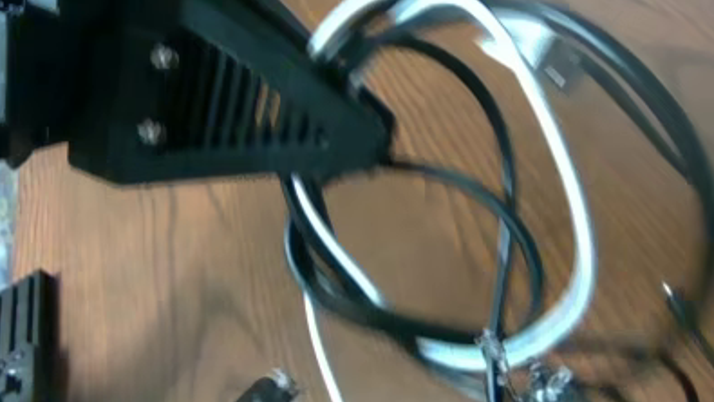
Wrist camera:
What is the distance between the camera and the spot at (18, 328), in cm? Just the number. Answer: 58.9
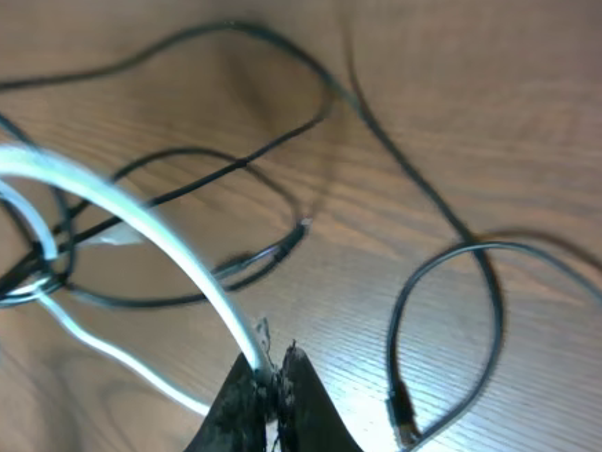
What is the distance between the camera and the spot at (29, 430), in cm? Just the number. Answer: 50.7
